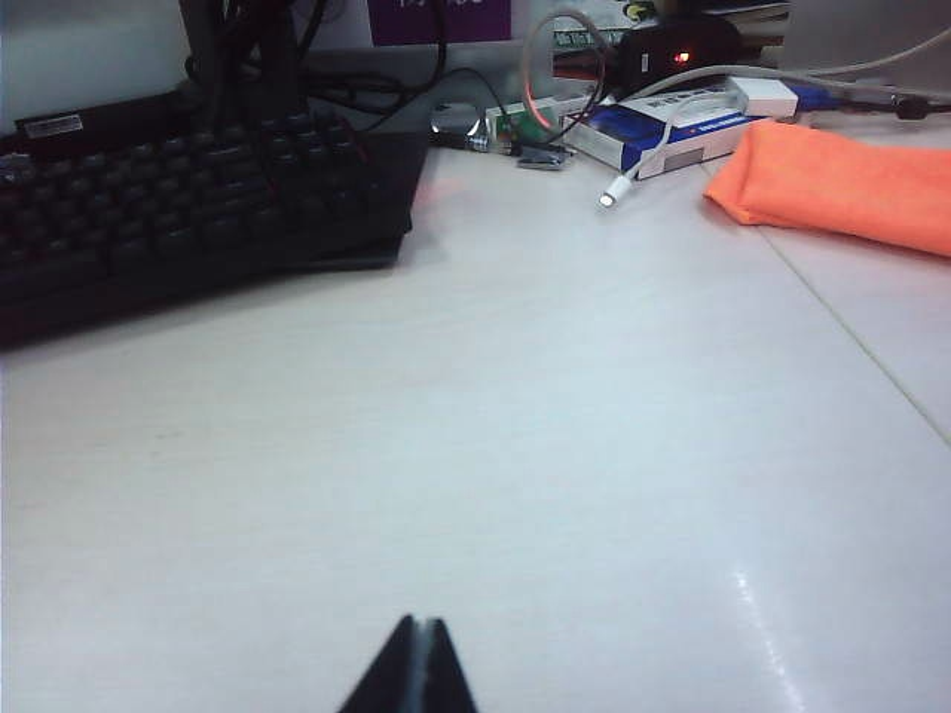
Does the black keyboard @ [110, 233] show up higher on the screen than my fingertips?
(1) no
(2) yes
2
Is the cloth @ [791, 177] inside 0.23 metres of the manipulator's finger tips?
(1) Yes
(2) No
2
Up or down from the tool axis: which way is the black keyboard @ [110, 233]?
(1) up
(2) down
2
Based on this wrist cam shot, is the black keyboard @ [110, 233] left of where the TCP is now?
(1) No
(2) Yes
2
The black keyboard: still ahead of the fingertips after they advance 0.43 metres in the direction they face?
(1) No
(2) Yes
1
